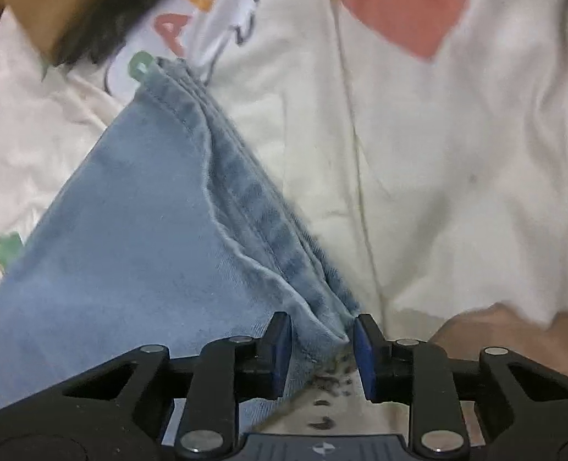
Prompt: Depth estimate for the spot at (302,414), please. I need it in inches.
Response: 7

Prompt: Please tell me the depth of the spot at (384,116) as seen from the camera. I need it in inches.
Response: 7

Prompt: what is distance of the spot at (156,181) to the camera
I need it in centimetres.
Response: 25

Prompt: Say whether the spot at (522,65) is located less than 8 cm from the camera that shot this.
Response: No.

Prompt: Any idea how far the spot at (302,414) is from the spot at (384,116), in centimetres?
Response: 15

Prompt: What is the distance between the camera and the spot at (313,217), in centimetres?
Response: 20

